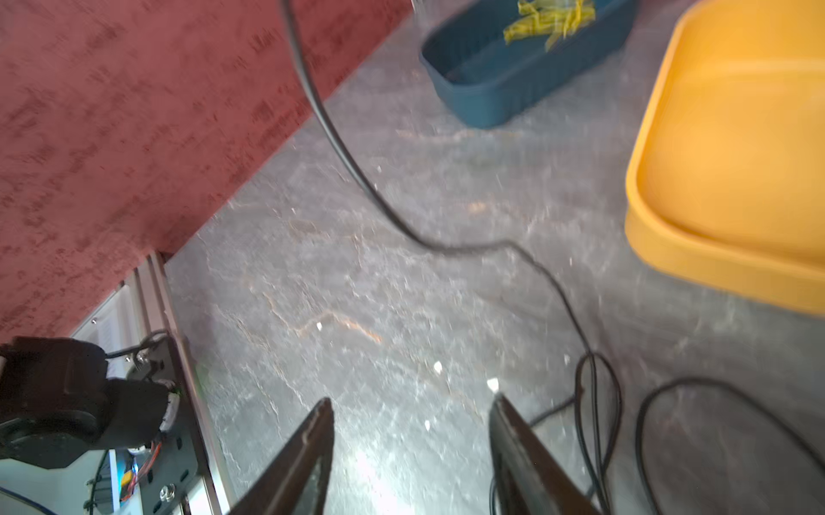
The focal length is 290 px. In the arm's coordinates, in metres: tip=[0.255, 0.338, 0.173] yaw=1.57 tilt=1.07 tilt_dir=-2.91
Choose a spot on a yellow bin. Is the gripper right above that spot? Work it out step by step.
Yellow bin: at (726, 224)
Where the gripper would land: (486, 429)
Error right in the image ≈ 0.205 m
Error up in the image ≈ 0.127 m
Image right, in the arm's axes = (cos(yaw), sin(yaw)) = (cos(1.57), sin(1.57)) = (0.001, 1.000)
Image up, in the arm's axes = (-sin(yaw), cos(yaw)) = (-1.000, 0.001)
Move = error right × image right + error up × image up = 0.205 × (0.001, 1.000) + 0.127 × (-1.000, 0.001) = (-0.127, 0.205) m
Target = tip + move = (0.255, 0.338) + (-0.127, 0.205) = (0.128, 0.543) m
Length of the move = √((-0.127)² + 0.205²) = 0.241 m
Lined up (within 0.02 m)? 0.241 ≥ 0.02, so no
